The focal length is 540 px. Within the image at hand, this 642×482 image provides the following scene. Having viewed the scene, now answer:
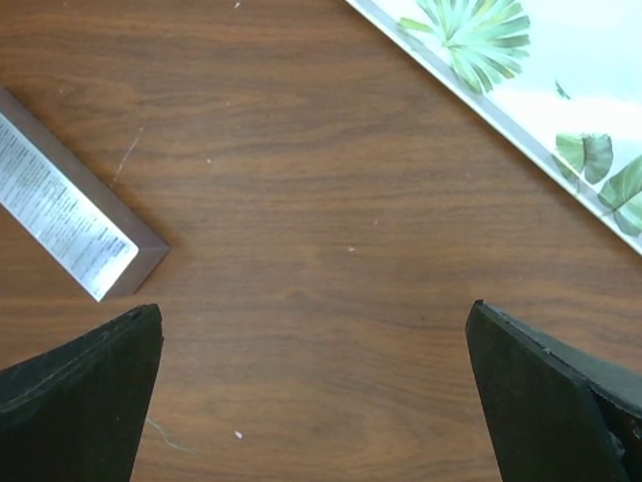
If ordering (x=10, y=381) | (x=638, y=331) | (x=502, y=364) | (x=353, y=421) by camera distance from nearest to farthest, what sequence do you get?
(x=10, y=381)
(x=502, y=364)
(x=638, y=331)
(x=353, y=421)

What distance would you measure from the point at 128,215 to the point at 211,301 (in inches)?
2.97

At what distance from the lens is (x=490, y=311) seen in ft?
0.447

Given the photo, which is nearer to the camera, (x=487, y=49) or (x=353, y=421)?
(x=487, y=49)

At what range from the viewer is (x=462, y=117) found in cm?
30.5

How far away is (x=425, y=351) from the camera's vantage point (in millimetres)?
313

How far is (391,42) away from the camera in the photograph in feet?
1.027

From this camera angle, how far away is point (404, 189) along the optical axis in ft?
1.029

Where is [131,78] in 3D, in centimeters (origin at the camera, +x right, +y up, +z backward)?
(-12.4, 10.6, -34.9)

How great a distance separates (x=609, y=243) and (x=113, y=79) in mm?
318

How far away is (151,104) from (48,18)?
10.0 cm

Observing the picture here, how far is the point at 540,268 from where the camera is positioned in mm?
298

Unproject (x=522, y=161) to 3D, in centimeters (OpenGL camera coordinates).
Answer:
(11.2, 4.4, -29.9)

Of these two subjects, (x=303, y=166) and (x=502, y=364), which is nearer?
(x=502, y=364)

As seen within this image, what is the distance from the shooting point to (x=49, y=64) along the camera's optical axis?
1.189ft

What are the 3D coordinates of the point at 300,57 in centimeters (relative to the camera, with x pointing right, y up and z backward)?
(-1.2, 11.0, -32.5)

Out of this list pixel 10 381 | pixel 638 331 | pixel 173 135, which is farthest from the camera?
pixel 173 135

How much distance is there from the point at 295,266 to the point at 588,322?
0.555 ft

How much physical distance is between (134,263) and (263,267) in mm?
77

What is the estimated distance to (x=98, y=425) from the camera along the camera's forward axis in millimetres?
107

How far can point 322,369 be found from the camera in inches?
12.86

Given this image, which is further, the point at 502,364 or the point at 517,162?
the point at 517,162

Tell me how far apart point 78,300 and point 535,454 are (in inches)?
13.02
